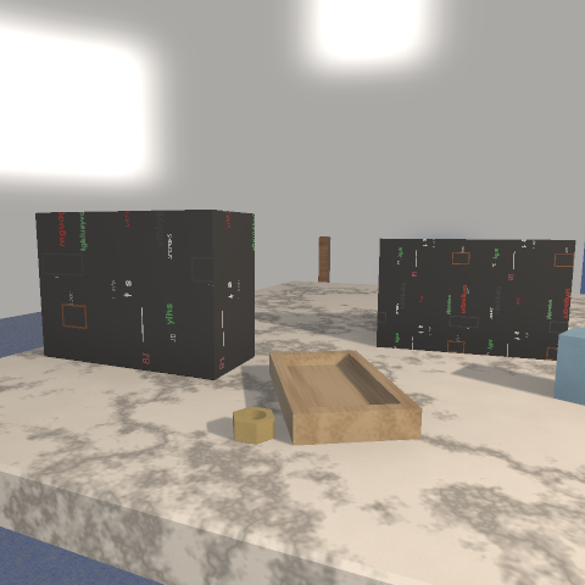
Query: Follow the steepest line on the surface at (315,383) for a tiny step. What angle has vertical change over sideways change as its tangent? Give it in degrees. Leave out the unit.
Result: 0
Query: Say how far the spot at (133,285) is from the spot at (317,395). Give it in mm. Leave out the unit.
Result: 153
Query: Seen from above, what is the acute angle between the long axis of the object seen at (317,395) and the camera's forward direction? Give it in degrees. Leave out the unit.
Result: 9
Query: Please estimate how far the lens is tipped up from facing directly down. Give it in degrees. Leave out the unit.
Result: 83
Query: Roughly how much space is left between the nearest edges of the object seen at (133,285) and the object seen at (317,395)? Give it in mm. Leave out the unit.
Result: 28
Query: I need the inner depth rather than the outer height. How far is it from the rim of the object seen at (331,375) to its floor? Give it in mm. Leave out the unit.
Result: 8
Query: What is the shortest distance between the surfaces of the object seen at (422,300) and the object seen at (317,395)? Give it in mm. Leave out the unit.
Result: 77
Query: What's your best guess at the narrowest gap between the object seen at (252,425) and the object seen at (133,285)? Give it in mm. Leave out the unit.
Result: 77
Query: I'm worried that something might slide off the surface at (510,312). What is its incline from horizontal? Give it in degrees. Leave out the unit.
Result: 90
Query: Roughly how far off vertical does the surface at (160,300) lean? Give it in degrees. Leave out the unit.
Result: 0
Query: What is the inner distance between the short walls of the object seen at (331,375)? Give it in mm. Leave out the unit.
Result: 96
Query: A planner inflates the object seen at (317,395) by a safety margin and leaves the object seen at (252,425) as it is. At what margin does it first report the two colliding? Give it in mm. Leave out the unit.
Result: 8
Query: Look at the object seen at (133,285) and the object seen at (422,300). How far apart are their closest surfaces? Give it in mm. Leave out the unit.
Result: 111
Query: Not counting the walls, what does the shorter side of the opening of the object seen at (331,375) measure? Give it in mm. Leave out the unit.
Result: 48
